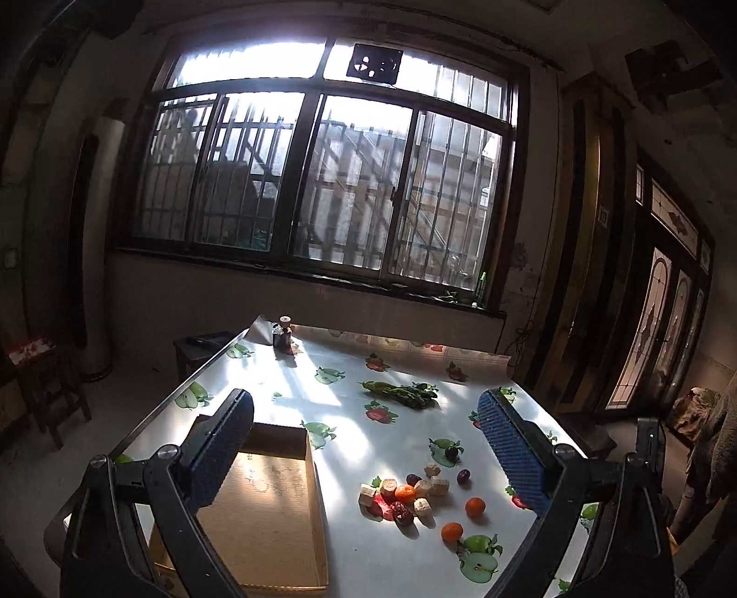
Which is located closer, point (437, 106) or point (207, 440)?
point (207, 440)

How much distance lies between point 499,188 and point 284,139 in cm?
131.3

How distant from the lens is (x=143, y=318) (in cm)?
144.5

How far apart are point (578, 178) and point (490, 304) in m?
0.980

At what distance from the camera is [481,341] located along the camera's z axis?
1578mm

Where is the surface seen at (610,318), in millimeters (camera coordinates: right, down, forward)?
(1431, 96, 1230)

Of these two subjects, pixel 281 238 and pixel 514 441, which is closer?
pixel 514 441

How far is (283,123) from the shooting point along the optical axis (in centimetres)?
142.2

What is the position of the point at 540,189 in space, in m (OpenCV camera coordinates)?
(1.031, -0.671, 1.396)

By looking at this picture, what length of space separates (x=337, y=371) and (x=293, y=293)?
82.0 cm

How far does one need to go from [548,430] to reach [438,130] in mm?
1607

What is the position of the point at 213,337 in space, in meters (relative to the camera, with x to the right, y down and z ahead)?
(-0.814, 0.198, 1.333)

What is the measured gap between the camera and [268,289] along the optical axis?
146.5cm

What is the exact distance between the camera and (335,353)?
0.866m

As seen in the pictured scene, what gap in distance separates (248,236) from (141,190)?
39.65 inches

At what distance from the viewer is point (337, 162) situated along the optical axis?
4.919 feet

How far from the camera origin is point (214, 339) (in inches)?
51.95

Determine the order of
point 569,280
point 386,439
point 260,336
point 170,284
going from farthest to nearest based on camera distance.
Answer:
point 170,284, point 569,280, point 260,336, point 386,439

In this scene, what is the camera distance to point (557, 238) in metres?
1.422

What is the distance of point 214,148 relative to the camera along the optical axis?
4.668 feet

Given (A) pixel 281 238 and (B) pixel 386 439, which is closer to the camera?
(B) pixel 386 439

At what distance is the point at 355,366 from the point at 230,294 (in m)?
1.004

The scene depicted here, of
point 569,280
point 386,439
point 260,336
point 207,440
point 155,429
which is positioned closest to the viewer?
point 207,440
